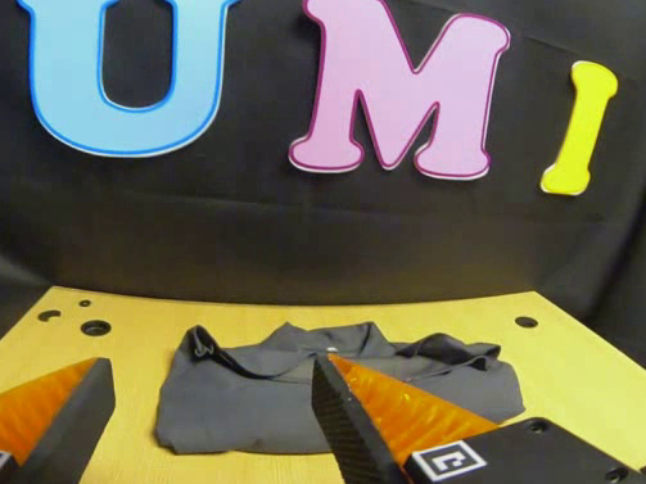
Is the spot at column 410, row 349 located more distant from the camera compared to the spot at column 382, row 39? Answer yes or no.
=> Yes
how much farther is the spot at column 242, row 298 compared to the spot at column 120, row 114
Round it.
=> Roughly 11 inches farther from the camera.
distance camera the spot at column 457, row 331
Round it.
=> It's 31 inches away.
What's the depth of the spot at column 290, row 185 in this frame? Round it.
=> I'd estimate 25 inches.
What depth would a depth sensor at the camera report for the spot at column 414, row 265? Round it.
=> Roughly 32 inches.
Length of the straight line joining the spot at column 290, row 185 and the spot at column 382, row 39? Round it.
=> Around 12 inches, point to point.
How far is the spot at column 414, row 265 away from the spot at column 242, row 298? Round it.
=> Around 13 inches.
